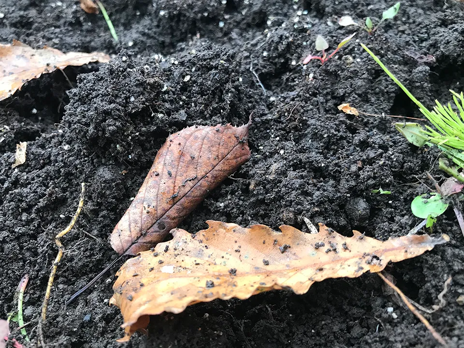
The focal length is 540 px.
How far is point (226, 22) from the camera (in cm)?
24.8
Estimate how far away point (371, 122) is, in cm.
20.3
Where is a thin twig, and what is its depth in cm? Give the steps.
Location: (60, 252)
Edges: (42, 319), (83, 182)
Size in the image = sqrt((83 - 42)^2 + (319 - 182)^2) = 143 px
Physical size ≈ 4.9 cm
Distance = focal length * physical size / size in the image = 540 * 4.9 / 143 = 18.5 cm
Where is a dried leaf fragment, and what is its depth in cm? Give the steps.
Location: (247, 267)
Edges: (114, 286), (443, 238)
Size in the image = sqrt((443 - 114)^2 + (286 - 238)^2) = 332 px
Physical size ≈ 10.3 cm
Distance = focal length * physical size / size in the image = 540 * 10.3 / 332 = 16.8 cm
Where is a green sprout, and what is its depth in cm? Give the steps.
Location: (20, 311)
Edges: (24, 274), (24, 339)
Size in the image = 339 - 274 = 65 px
Physical size ≈ 2.2 cm
Distance = focal length * physical size / size in the image = 540 * 2.2 / 65 = 18.3 cm
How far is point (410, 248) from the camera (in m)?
0.166
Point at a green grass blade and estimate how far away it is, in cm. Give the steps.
Location: (397, 81)
Edges: (361, 43), (427, 114)
Size in the image = sqrt((427 - 361)^2 + (114 - 43)^2) = 97 px
Physical size ≈ 3.3 cm
Distance = focal length * physical size / size in the image = 540 * 3.3 / 97 = 18.4 cm
